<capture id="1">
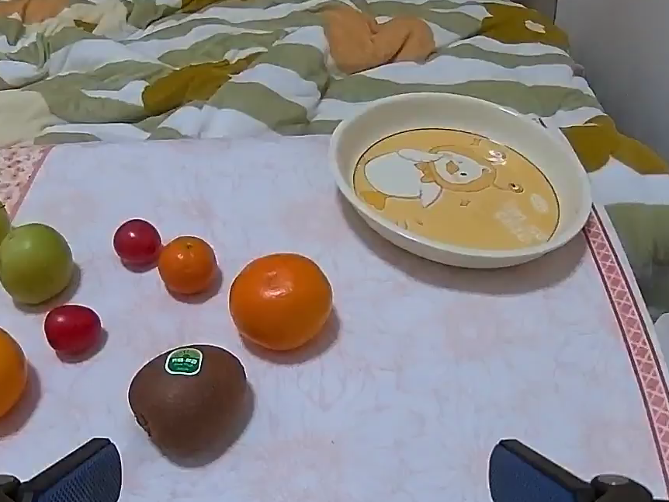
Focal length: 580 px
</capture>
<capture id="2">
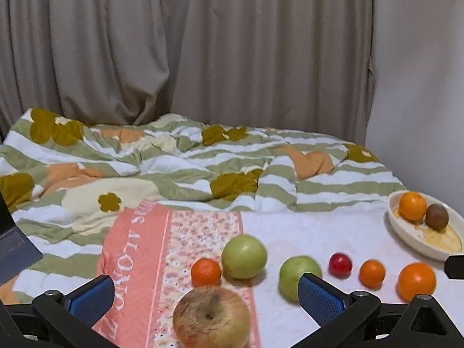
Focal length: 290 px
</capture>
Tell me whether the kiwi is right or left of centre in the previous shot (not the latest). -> Left.
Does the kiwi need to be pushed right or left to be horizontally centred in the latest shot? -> Left.
